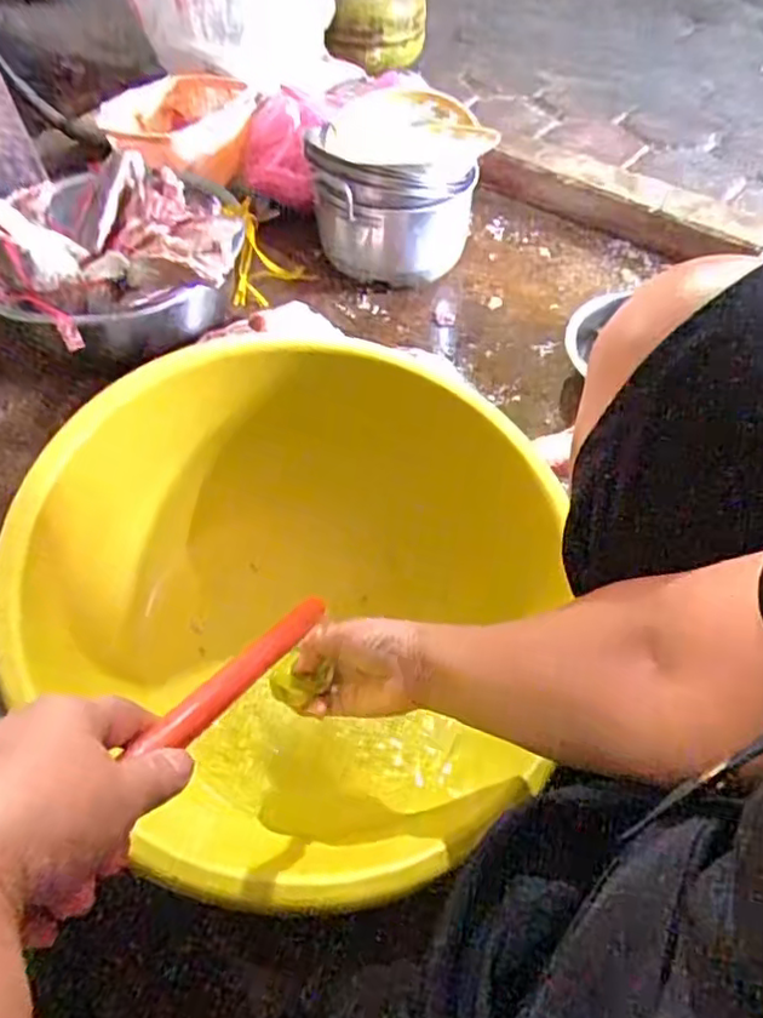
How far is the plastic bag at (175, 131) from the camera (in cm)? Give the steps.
Opposite edges: (96, 112), (244, 154)
Actual span: about 24.8 cm
Apparent span = sqrt((244 - 96)^2 + (154 - 112)^2) = 154 px
Focal length: about 730 px
Depth = focal length * actual span / apparent span = 730 * 24.8 / 154 = 117.6 cm
